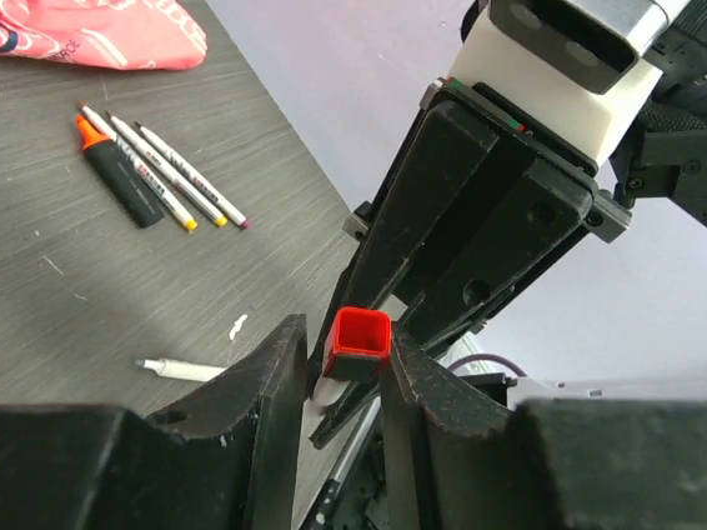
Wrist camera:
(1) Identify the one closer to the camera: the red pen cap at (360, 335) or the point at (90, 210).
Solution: the red pen cap at (360, 335)
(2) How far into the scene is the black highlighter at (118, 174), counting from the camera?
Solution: 38.0 centimeters
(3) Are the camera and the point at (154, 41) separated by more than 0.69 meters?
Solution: no
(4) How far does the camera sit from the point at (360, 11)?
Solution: 59.6 centimeters
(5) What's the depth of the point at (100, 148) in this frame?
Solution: 37.6 centimeters
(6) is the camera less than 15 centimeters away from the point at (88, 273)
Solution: no
